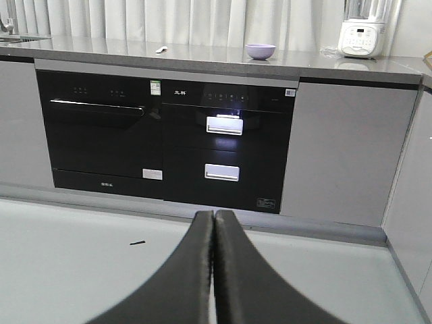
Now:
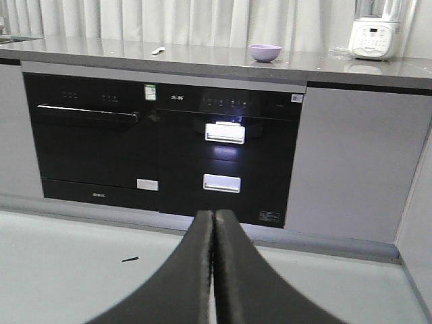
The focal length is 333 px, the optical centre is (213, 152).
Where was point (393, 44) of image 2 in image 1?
[378, 43]
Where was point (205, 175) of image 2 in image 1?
[206, 165]
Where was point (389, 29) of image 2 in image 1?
[374, 29]
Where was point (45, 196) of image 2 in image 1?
[56, 186]
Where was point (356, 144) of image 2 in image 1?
[344, 135]
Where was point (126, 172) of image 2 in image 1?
[133, 162]
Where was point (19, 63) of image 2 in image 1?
[33, 61]
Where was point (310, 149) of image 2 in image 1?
[303, 139]
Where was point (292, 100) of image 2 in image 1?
[286, 94]
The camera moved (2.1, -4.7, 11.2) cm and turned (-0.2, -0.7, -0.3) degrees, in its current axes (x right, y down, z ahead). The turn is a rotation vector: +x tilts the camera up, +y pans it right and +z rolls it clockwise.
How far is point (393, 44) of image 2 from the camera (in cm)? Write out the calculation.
Same point in image 1: (378, 43)
Lens distortion: small
Without the rotation = (378, 43) rotated by (0.2, 0.7, 0.3) degrees = (384, 42)
Shift in x = 384 - 393 = -9 px, too small to triangulate
Depth ≈ 145.2 cm
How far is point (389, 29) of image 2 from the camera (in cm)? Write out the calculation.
Same point in image 1: (374, 29)
Lens distortion: small
Without the rotation = (374, 29) rotated by (0.2, 0.7, 0.3) degrees = (380, 28)
Shift in x = 380 - 389 = -9 px, too small to triangulate
Depth ≈ 142.5 cm
